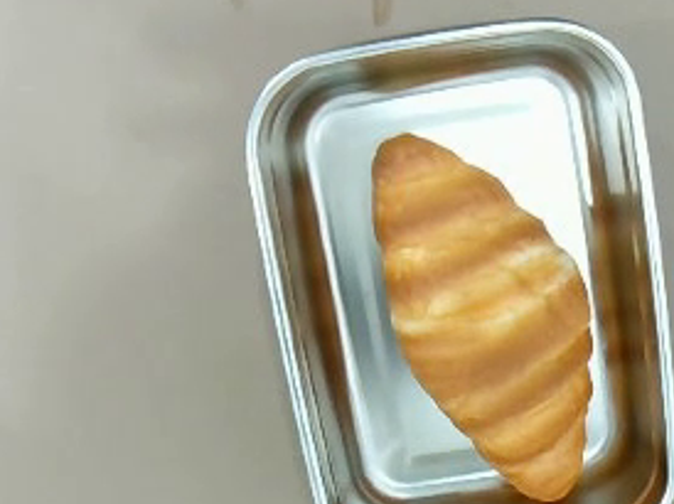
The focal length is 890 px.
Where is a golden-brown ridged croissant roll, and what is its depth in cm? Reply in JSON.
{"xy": [490, 313], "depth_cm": 29.6}
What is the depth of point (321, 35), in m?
0.315
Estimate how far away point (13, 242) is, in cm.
33.3
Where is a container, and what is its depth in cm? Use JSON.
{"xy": [535, 99], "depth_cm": 32.0}
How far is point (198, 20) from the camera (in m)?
0.312
